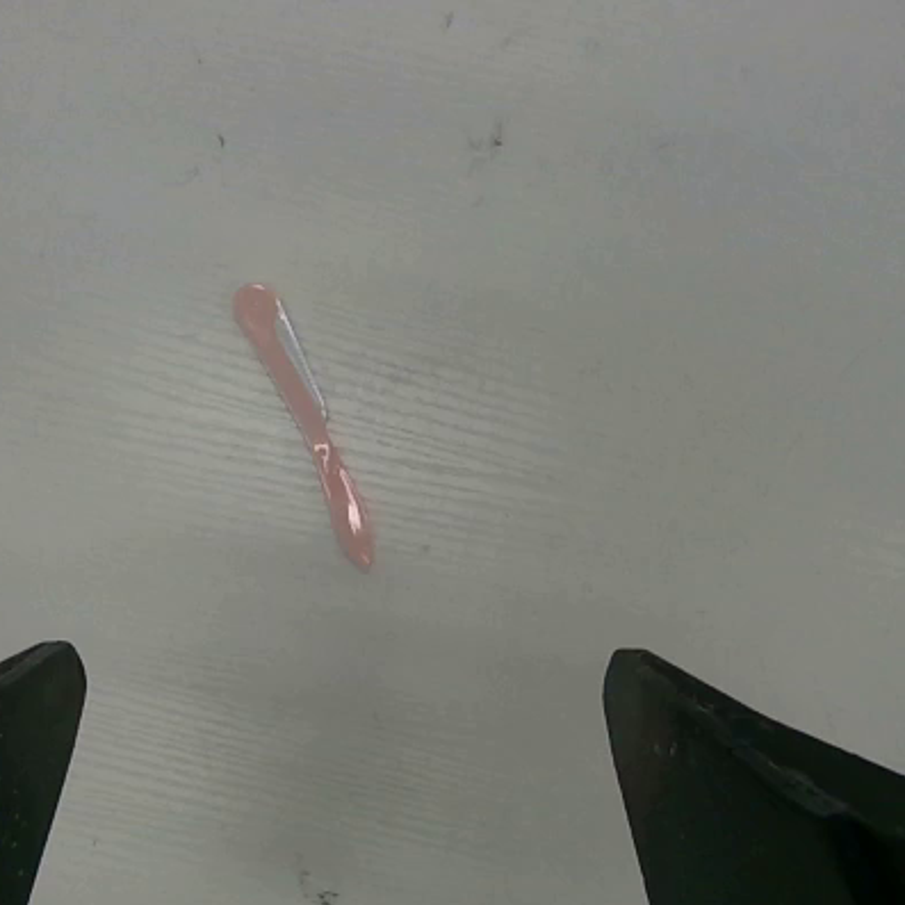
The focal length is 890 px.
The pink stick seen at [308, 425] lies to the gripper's left.
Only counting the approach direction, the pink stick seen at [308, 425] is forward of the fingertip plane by 0.150 m.
